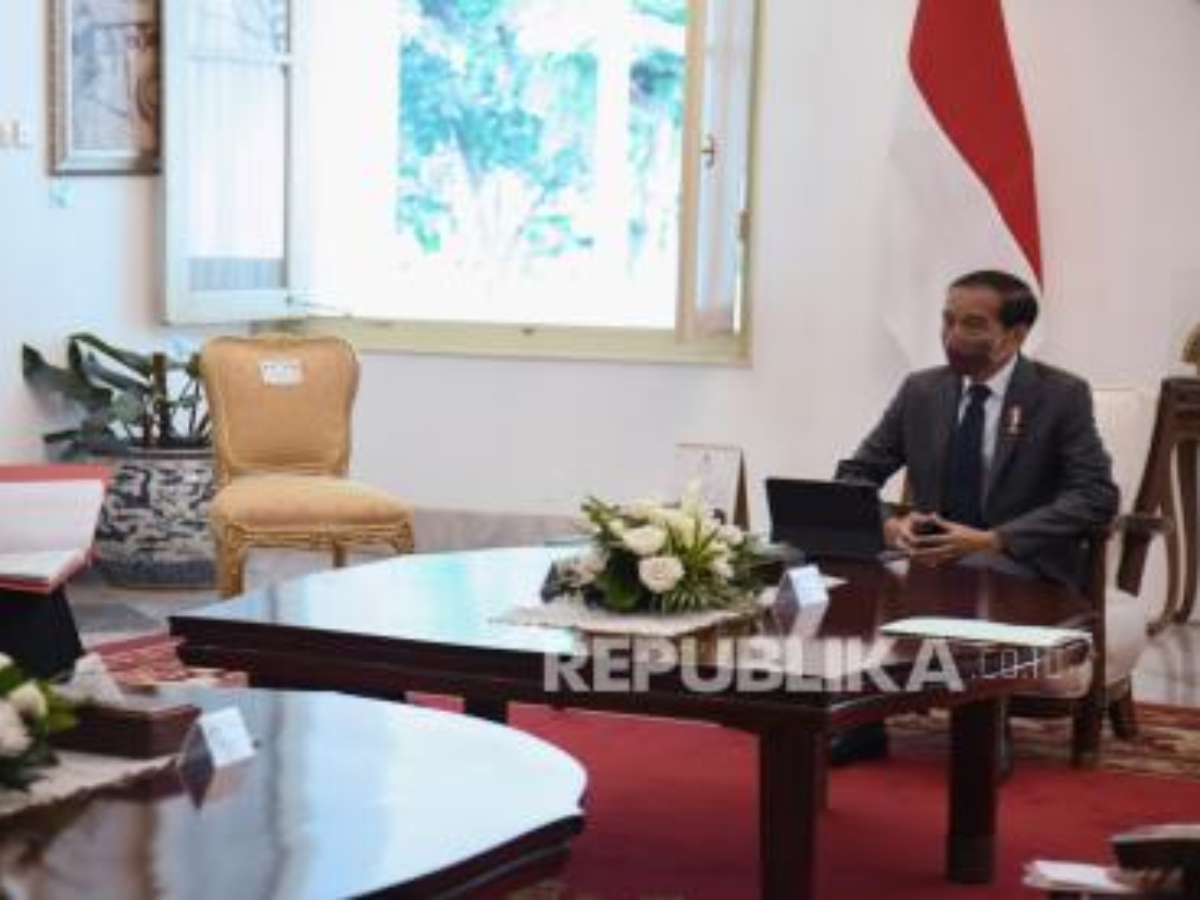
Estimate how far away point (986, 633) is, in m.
4.457
